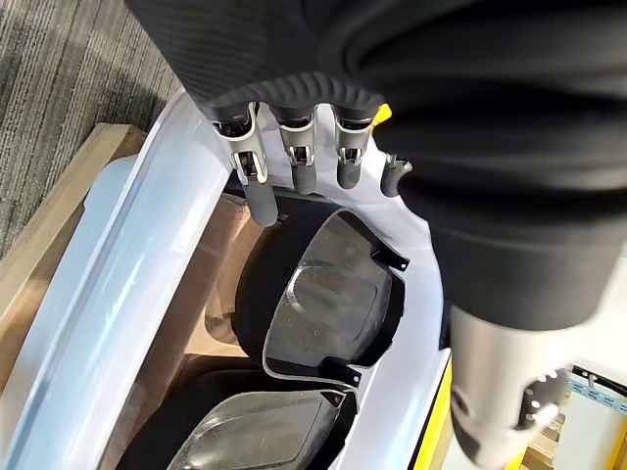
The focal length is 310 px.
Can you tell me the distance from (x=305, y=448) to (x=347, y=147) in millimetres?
338

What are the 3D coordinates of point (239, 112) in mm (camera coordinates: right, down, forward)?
(-26, -45, 98)

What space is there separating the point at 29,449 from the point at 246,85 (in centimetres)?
14.6

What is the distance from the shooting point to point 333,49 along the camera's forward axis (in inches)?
2.28

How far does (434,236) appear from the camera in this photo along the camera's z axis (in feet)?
0.21

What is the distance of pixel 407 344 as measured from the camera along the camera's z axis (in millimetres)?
424

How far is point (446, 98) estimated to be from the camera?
5.1 cm

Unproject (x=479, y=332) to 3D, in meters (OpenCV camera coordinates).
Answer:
(0.033, 0.016, 0.063)

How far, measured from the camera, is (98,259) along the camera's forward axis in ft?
0.38

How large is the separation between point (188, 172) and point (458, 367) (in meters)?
0.11

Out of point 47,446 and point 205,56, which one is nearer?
point 205,56

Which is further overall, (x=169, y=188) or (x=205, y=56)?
(x=169, y=188)

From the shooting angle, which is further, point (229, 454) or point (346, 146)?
point (229, 454)

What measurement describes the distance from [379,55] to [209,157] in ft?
0.27

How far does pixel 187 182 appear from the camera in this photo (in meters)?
0.12

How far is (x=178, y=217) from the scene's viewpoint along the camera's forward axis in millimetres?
116

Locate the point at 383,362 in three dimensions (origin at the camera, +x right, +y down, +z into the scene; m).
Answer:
(0.089, 0.154, 0.429)

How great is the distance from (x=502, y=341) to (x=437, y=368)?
393 mm

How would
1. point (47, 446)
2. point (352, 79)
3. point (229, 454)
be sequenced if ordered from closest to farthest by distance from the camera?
point (352, 79) < point (47, 446) < point (229, 454)

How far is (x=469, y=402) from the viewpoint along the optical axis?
0.07m

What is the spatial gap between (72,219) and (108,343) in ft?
1.02

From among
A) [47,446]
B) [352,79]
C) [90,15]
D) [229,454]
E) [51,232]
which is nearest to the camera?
[352,79]

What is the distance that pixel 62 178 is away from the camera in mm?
448
